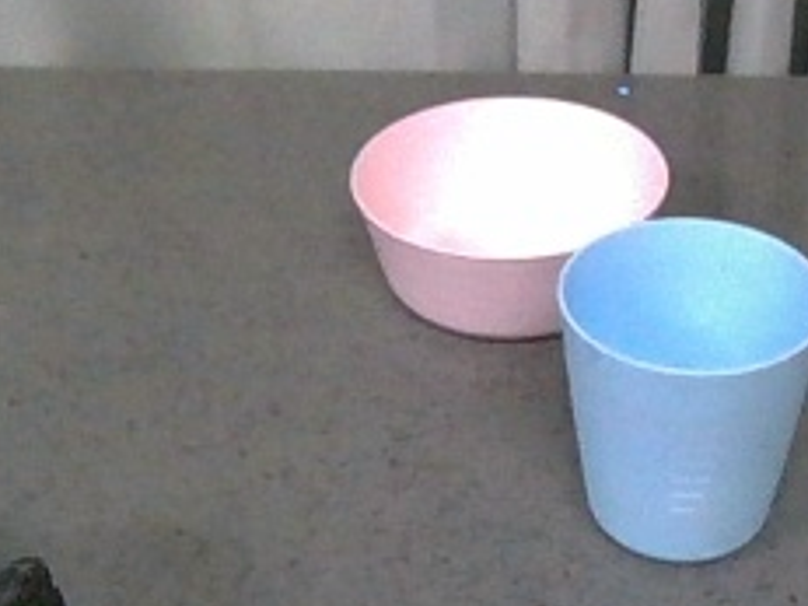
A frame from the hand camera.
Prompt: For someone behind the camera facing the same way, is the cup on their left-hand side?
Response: no

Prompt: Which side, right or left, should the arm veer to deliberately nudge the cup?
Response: right

